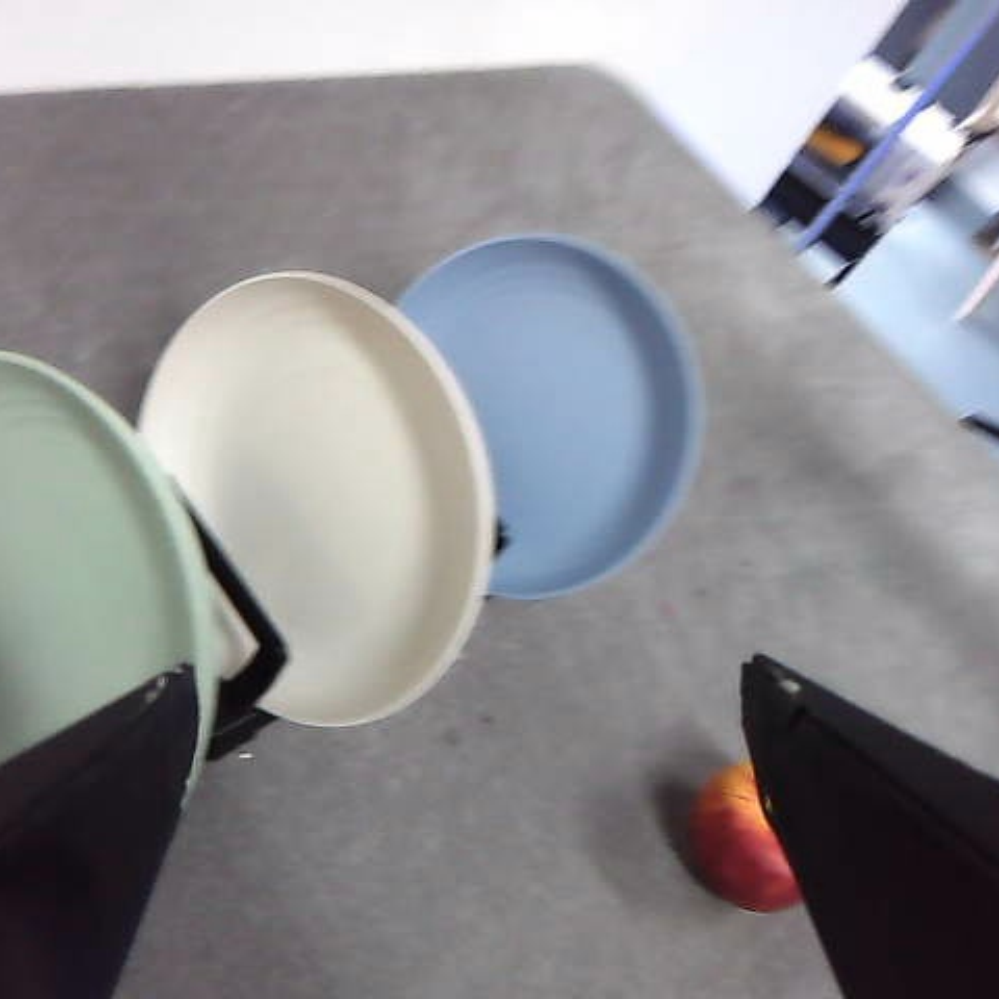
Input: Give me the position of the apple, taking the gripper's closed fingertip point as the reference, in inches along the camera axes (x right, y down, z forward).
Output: (5.3, 6.1, 13.7)
